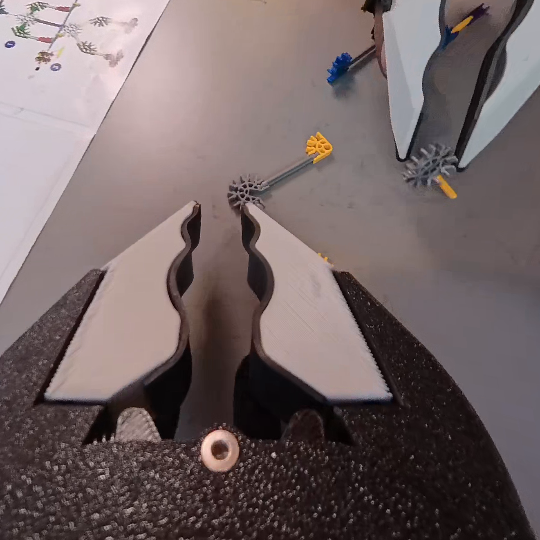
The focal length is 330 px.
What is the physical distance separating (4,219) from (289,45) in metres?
0.203

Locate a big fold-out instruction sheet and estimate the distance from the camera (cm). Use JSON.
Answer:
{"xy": [12, 53], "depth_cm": 17.8}

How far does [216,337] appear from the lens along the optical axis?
0.497 feet

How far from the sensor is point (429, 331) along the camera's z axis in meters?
0.168

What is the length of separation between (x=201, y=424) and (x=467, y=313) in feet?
0.436

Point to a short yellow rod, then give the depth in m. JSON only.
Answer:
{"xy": [445, 187], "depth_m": 0.185}

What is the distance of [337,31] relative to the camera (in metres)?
0.219

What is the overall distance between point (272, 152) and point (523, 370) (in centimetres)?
15.7

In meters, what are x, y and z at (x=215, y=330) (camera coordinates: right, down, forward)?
(-0.027, 0.027, 0.152)

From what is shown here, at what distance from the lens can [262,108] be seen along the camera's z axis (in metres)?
0.192

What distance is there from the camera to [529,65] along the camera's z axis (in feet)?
0.449

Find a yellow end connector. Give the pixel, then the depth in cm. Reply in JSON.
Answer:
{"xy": [318, 146], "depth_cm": 18.7}

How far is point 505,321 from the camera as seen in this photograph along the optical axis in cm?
17.5

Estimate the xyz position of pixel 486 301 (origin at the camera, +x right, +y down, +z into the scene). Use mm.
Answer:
(101, 13, 176)

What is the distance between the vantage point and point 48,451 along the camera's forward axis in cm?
5.4

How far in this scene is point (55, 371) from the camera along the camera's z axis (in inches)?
2.54

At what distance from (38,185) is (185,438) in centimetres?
14.5
